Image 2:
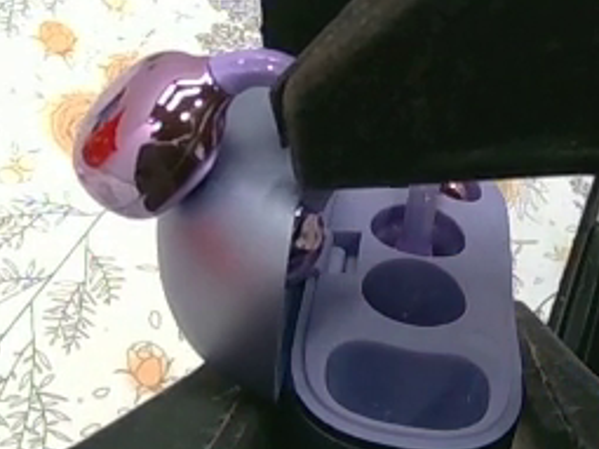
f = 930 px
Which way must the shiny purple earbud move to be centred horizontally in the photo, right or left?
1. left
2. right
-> 2
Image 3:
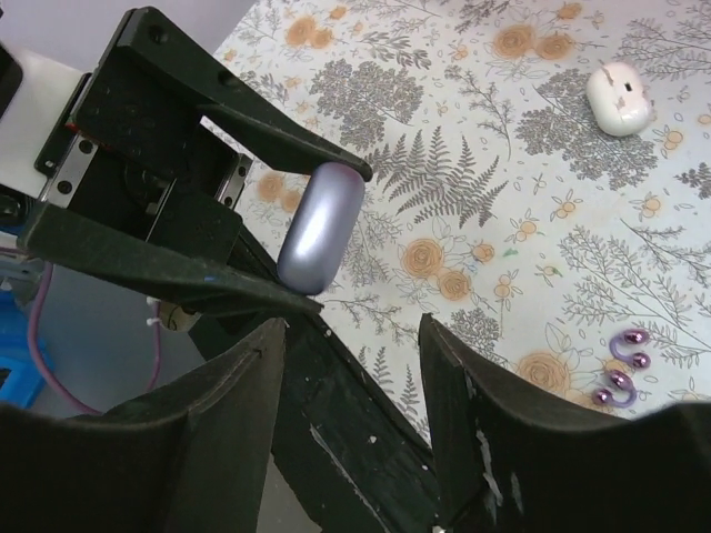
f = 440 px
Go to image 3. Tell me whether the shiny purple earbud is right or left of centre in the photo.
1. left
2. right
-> 2
